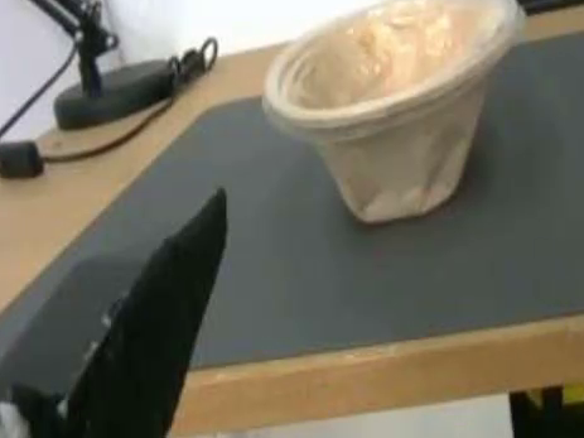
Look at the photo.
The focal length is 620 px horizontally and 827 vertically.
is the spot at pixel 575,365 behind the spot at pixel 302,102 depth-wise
No

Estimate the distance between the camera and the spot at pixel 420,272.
30.4 cm

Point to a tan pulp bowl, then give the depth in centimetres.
396,96, 28.1 cm

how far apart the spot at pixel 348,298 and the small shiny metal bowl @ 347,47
The camera can't see the small shiny metal bowl from here.

